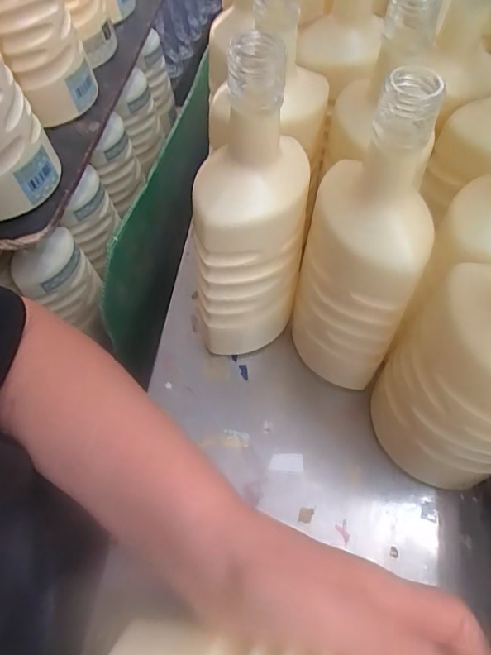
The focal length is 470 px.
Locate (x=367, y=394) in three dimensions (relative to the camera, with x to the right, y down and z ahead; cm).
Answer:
(10.7, 5.9, 41.1)

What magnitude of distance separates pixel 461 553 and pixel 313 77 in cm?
37.7

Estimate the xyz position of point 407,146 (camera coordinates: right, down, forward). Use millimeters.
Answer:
(86, -95, 246)

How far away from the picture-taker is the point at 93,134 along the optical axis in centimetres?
55.7

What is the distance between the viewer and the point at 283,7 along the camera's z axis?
0.933 feet

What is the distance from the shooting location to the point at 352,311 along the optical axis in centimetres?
32.5

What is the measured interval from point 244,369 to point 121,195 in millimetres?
444

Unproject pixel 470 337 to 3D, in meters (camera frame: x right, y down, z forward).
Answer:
(0.120, 0.006, 0.248)

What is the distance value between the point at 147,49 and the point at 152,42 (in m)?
0.013

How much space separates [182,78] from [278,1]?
859 millimetres

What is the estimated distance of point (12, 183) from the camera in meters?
0.457

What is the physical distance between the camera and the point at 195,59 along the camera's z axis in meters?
1.059

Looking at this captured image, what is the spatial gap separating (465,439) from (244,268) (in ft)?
0.599

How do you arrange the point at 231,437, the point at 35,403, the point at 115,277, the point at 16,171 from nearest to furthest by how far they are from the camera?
the point at 35,403 → the point at 231,437 → the point at 16,171 → the point at 115,277

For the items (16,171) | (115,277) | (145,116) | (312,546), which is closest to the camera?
(312,546)

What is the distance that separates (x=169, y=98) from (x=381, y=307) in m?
0.732

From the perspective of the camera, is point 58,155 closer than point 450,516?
No

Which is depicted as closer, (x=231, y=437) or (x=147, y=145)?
(x=231, y=437)

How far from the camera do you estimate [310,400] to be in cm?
41.2

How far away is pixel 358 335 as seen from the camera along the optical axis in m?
0.343

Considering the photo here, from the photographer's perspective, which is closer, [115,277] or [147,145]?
[115,277]

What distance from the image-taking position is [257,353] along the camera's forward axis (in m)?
0.433

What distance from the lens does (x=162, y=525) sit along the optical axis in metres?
0.246
